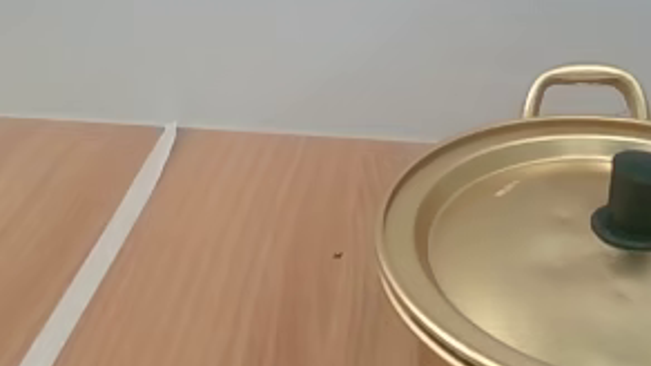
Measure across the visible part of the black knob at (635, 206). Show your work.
Real span ≈ 3.2 cm
Edge pixels: (630, 247), (644, 150)
Span in the image = sqrt((644 - 630)^2 + (247 - 150)^2) = 98 px
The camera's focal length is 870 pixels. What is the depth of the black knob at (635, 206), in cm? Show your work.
Depth = focal length * real span / span in the image = 870 * 3.2 / 98 = 28.4 cm
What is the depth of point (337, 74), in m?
0.484
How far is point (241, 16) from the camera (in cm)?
46.7
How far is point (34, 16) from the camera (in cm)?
46.8
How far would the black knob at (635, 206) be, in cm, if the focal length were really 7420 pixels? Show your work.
Depth = focal length * real span / span in the image = 7420 * 3.2 / 98 = 242.3 cm
